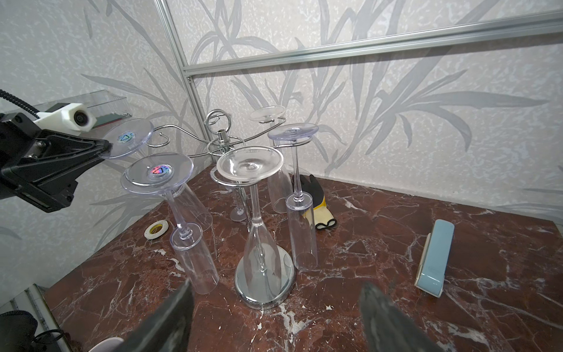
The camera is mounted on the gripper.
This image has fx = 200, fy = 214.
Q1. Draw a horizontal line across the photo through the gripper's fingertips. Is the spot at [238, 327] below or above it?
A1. below

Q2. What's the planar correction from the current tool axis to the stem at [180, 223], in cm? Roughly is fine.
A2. left 12 cm, then down 9 cm

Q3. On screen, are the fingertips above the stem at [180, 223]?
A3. no

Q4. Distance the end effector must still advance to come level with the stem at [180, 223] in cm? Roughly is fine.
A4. ~15 cm

